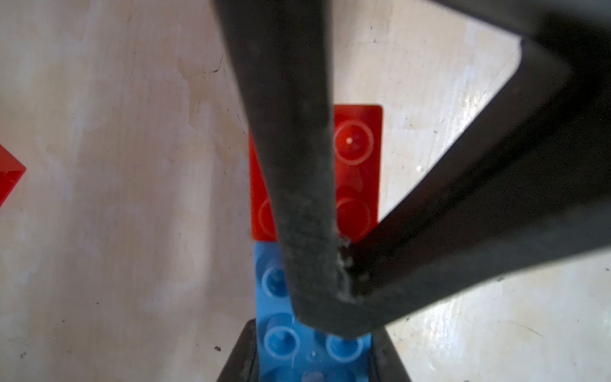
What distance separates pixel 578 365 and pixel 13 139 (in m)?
0.284

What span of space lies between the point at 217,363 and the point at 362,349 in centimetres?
9.5

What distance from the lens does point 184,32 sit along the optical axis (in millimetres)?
126

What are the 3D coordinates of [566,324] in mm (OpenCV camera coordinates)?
(120, 57, 132)

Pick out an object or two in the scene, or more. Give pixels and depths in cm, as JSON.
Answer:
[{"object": "light blue lego brick", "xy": [313, 371], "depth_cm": 7.7}]

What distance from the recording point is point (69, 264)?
0.139m

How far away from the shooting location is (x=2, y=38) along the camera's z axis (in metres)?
0.130

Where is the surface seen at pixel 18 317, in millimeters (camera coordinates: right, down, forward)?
(-142, 58, 143)

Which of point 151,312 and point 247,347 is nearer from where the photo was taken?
point 247,347

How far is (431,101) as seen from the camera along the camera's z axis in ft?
0.407

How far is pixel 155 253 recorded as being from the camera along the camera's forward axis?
13.7cm

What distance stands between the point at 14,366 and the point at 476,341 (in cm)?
22.6

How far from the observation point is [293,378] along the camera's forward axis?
0.076 m

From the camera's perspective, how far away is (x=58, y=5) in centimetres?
12.7

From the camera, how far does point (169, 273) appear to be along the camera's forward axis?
5.42 inches

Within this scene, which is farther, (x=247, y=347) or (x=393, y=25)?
(x=393, y=25)
